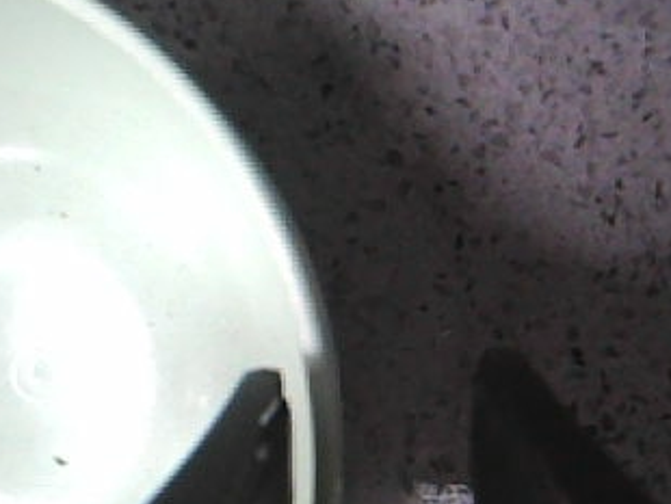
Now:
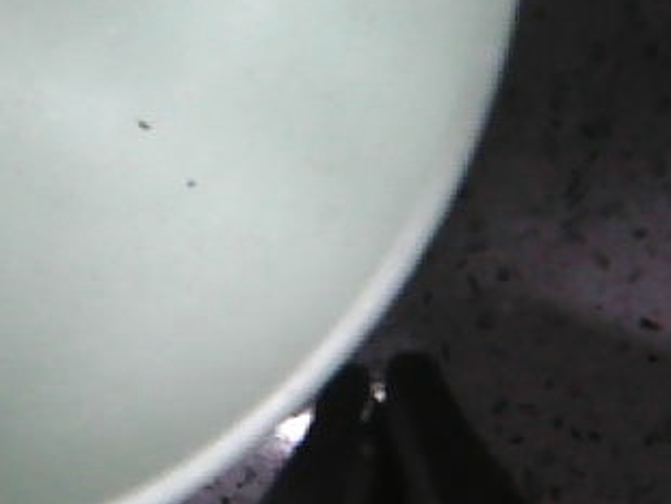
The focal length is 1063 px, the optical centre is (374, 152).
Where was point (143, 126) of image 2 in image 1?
[55, 470]
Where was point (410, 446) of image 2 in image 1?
on the gripper
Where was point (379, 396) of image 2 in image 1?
on the gripper
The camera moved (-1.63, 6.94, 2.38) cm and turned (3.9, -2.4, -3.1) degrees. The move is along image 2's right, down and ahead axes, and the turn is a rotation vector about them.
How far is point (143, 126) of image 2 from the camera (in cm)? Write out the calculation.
In image 1: (55, 470)
Lens distortion: small
Corrected for the turn = (55, 470) rotated by (-3.9, 2.4, 3.1) degrees = (78, 529)
Disparity in y = 529 - 126 = 403 px
Pixels from centre = 529 - 152 = 377 px
Depth = (focal length × move down - pixels from centre × move ahead) / disparity = (1063 × 6.94 - 377 × 2.38) / 403 = (7377.22 - 897.26) / 403 = 6479.96 / 403 = 16.1 cm
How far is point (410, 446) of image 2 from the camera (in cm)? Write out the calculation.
In image 1: it moves with the camera, so can't triangulate
Estimated depth ≈ 9.2 cm
